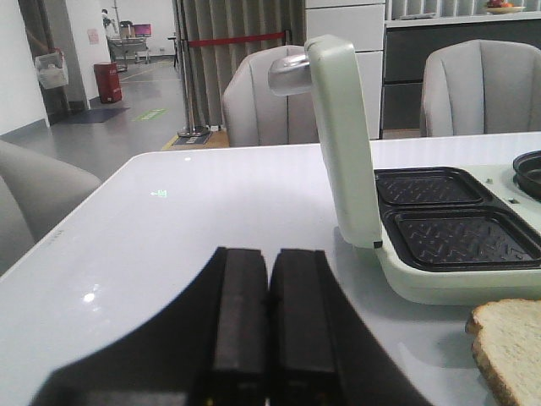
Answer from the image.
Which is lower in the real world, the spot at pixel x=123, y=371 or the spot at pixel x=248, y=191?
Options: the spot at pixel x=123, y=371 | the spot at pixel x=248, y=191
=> the spot at pixel x=248, y=191
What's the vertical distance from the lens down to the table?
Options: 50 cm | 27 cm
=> 27 cm
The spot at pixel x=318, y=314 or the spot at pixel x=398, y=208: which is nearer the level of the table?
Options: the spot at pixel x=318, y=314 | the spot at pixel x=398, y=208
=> the spot at pixel x=398, y=208
